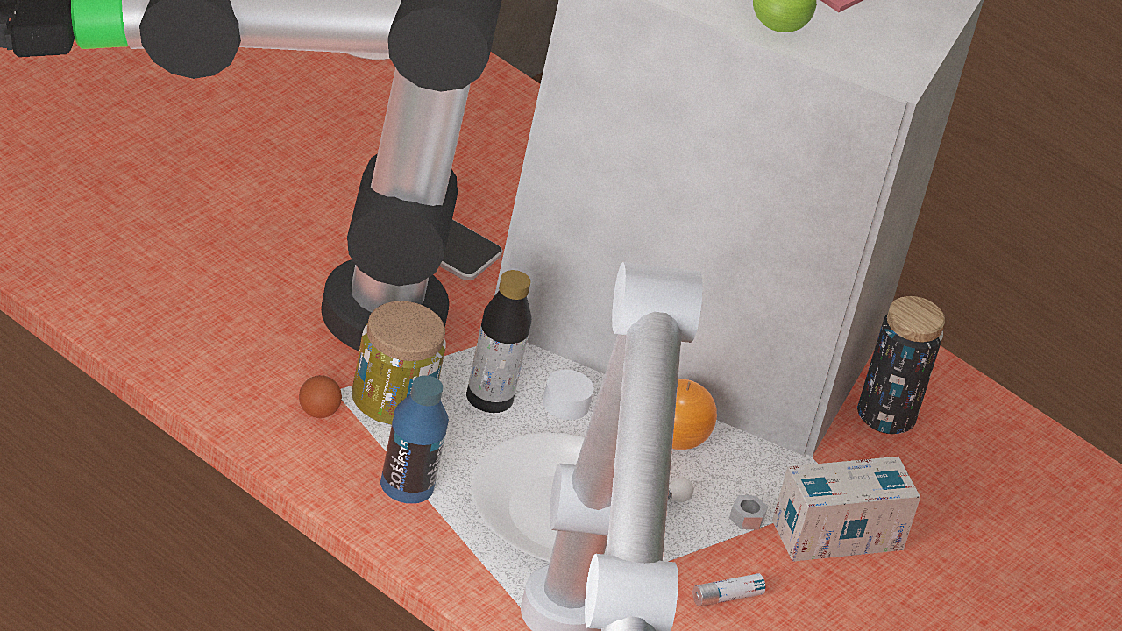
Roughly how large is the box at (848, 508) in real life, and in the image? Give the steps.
Real size ~ 14.5 cm
Opposite edges: (773, 515), (918, 502)
Size in pixels = sqrt((918 - 773)**2 + (515 - 502)**2) = 146 px
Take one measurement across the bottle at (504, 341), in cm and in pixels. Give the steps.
Real size ~ 4.7 cm
Opposite edges: (479, 336), (525, 346)
Size in pixels = sqrt((525 - 479)**2 + (346 - 336)**2) = 47 px
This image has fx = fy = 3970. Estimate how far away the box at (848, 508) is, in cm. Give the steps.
Depth = focal length * real size / size in pixels = 3970 * 14.5 / 146 = 394.3 cm
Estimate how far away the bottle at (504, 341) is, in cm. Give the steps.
Depth = focal length * real size / size in pixels = 3970 * 4.7 / 47 = 397.0 cm
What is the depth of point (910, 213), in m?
4.047
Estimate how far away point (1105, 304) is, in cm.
587.1
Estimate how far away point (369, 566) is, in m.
3.830
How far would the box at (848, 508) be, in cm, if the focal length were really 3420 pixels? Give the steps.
Depth = focal length * real size / size in pixels = 3420 * 14.5 / 146 = 339.7 cm
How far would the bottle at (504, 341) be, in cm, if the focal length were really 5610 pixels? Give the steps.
Depth = focal length * real size / size in pixels = 5610 * 4.7 / 47 = 561.0 cm
